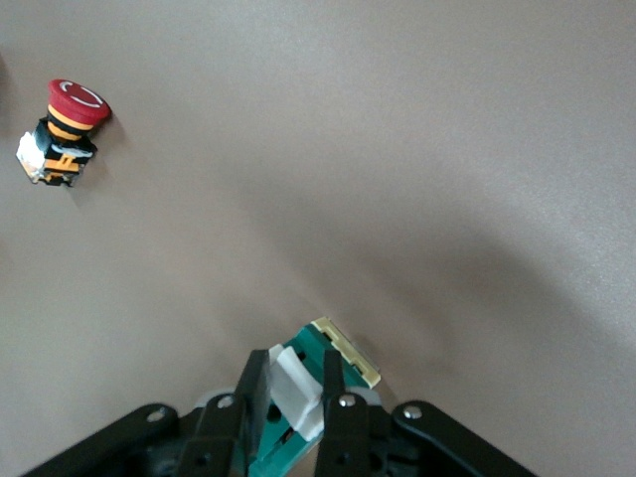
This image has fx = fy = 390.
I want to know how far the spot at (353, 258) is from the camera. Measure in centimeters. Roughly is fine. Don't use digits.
Twenty-one centimetres.

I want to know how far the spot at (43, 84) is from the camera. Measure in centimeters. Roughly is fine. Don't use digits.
Thirty-three centimetres.

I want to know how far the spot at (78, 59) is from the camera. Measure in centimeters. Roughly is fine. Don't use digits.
Thirty-one centimetres.

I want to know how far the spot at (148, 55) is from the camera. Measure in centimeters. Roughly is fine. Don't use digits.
Twenty-eight centimetres.

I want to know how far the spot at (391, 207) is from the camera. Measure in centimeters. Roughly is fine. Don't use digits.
Twenty centimetres.

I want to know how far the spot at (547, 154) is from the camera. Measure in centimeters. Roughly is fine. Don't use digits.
Seventeen centimetres.

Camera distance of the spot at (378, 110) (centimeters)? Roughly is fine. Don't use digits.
Twenty centimetres.

